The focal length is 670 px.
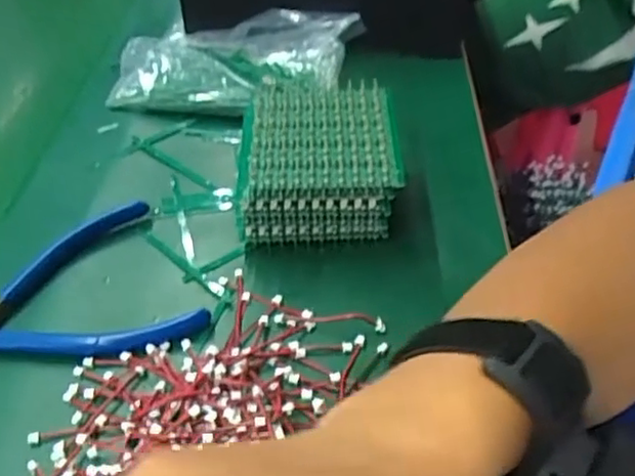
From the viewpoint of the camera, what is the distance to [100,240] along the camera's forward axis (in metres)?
0.388

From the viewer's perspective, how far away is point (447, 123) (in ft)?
1.747

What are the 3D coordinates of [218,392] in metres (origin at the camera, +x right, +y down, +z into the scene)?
(-0.045, 0.070, 0.301)

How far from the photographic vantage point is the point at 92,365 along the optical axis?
1.057 feet

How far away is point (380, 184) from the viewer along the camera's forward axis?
344 mm

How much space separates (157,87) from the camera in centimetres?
49.1

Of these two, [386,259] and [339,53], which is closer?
[386,259]

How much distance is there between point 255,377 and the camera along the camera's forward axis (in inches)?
12.35

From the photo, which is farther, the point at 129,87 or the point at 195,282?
the point at 129,87

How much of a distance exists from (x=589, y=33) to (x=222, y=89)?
71.9 cm

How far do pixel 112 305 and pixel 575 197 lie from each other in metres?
0.590

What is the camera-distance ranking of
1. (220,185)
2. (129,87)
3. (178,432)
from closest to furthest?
(178,432) → (220,185) → (129,87)

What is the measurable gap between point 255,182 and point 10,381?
15.6 cm

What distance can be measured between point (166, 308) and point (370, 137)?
0.146 meters

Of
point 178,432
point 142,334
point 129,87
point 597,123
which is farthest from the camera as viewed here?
point 597,123

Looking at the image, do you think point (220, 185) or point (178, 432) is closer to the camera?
point (178, 432)

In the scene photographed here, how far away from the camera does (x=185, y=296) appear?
1.187 ft

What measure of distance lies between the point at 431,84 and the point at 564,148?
0.750m

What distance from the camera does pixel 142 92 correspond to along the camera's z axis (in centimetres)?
50.3

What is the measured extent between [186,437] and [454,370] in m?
0.125

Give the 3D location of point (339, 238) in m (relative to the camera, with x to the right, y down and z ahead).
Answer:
(0.012, 0.000, 0.374)

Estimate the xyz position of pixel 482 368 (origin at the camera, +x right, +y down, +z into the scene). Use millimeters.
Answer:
(52, 41, 215)

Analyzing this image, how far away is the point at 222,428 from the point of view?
28.8cm
